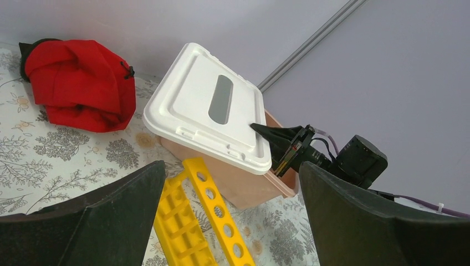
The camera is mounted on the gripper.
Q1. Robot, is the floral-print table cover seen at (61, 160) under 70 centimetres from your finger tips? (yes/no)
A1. Yes

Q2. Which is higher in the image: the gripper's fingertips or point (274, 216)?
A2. The gripper's fingertips

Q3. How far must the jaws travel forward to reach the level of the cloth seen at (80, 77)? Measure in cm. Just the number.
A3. 23.8

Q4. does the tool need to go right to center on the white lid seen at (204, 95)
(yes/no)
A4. No

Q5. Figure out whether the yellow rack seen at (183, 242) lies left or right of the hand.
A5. left

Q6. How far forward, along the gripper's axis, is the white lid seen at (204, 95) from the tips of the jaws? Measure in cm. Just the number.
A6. 23.4

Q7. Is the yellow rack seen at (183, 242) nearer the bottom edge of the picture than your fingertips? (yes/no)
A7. Yes

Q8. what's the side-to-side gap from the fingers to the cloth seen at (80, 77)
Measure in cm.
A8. left: 25.3

